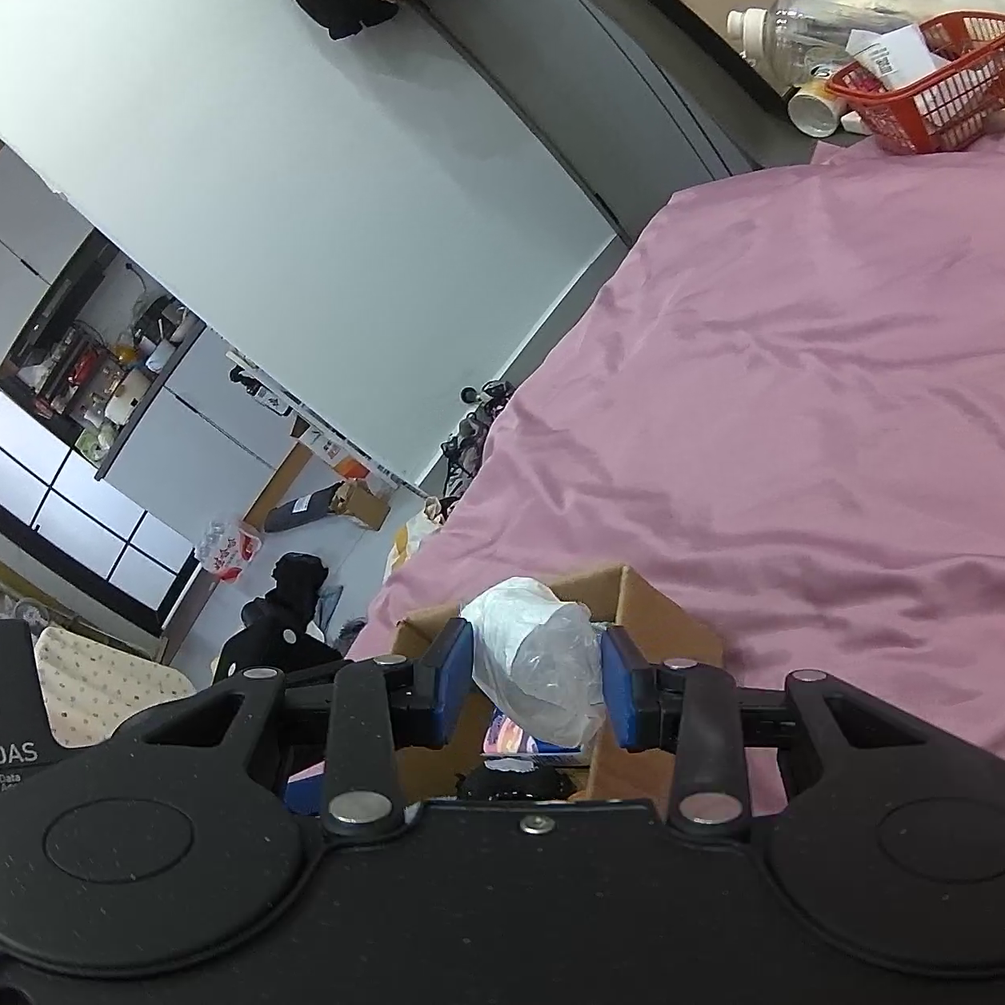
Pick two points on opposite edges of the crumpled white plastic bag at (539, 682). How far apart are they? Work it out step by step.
Physical span ≈ 4.2 cm
Edges: (519, 577), (551, 743)
Span in pixels = sqrt((551 - 519)^2 + (743 - 577)^2) = 169 px
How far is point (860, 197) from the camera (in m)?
0.364
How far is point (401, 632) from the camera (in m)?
0.312
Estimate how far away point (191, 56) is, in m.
0.891
